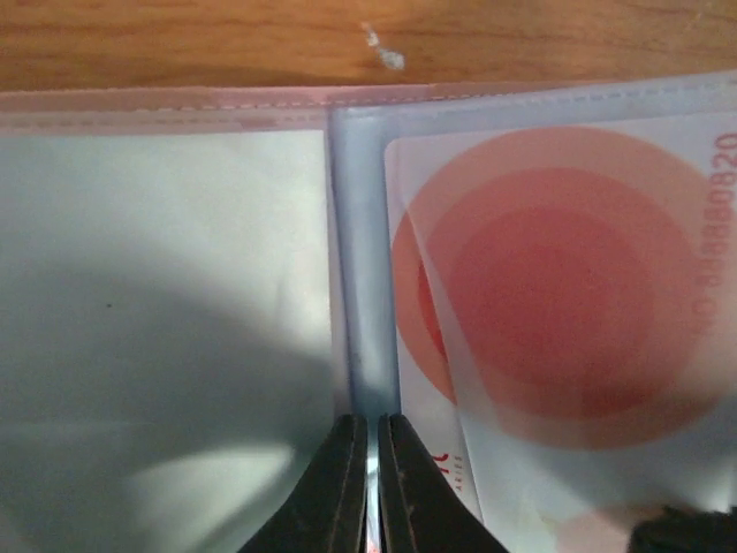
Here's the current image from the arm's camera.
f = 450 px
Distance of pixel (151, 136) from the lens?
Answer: ~7.0 cm
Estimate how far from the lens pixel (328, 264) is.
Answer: ~8.7 cm
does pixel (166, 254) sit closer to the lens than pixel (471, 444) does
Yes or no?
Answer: Yes
